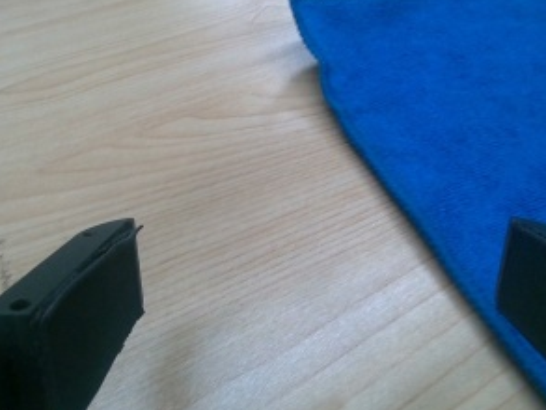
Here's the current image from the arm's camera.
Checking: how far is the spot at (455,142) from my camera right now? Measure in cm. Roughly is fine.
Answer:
17
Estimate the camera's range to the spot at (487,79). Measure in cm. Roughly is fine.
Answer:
19
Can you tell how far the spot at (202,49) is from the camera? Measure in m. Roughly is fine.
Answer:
0.20
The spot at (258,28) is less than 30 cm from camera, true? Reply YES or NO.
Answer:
YES
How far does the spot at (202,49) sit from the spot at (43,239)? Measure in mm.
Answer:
117
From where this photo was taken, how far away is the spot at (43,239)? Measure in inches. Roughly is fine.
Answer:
5
